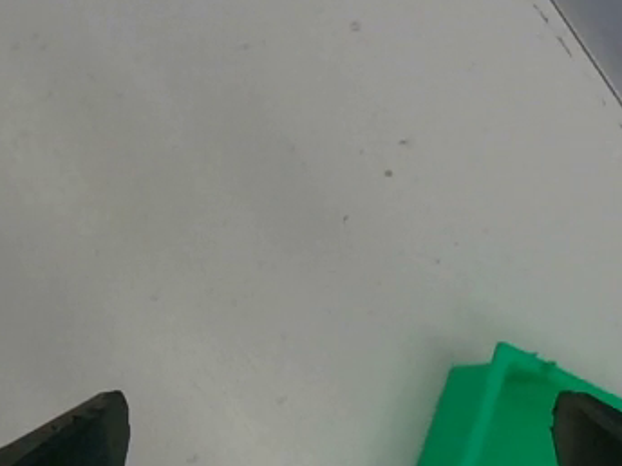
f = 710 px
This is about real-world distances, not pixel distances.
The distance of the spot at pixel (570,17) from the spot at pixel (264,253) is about 31.0 cm.
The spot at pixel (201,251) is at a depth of 45.1 cm.
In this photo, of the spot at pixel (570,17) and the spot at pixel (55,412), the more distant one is the spot at pixel (570,17).
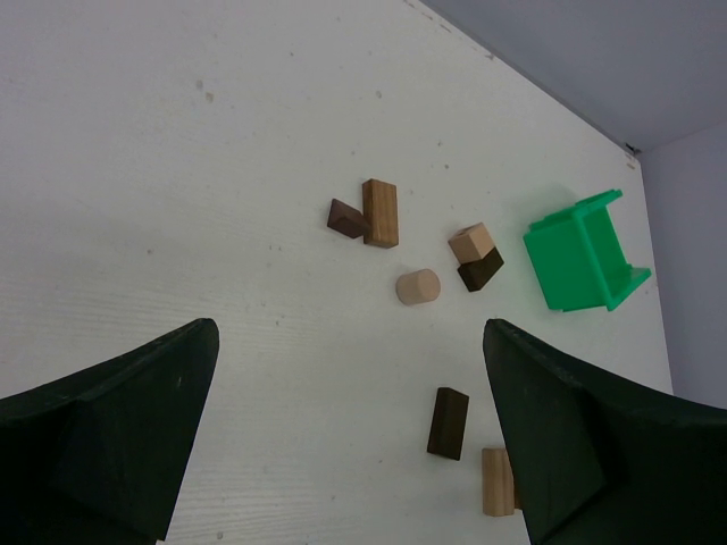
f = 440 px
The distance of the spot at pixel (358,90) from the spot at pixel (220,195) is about 19.1 cm.
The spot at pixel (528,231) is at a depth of 56.6 cm.
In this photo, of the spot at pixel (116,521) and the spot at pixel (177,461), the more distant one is the spot at pixel (177,461).
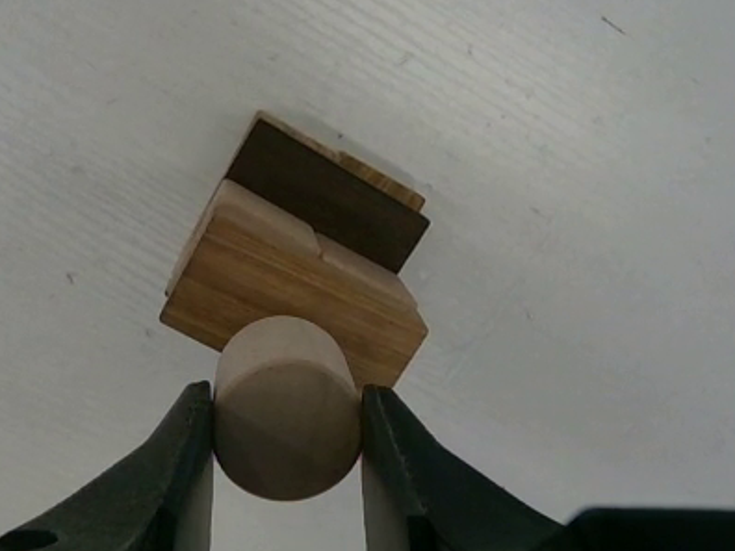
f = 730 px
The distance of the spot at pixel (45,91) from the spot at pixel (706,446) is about 26.7 cm.
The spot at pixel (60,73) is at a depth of 21.9 cm.
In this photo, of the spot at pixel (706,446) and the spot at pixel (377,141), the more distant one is the spot at pixel (706,446).
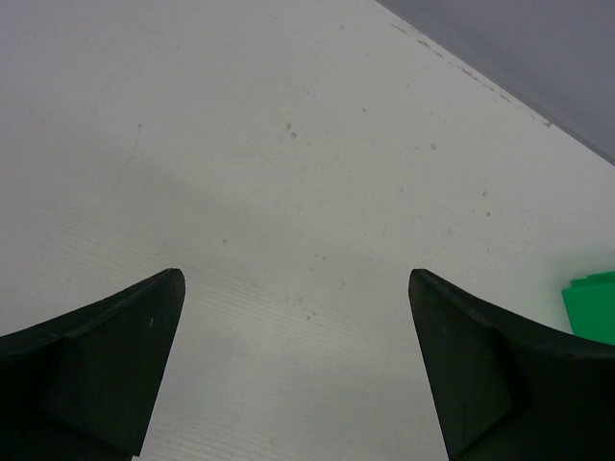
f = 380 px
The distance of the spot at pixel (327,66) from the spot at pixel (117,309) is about 38.6 cm.
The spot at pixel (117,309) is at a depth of 10.3 cm.
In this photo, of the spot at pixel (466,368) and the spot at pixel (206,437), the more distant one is the spot at pixel (206,437).
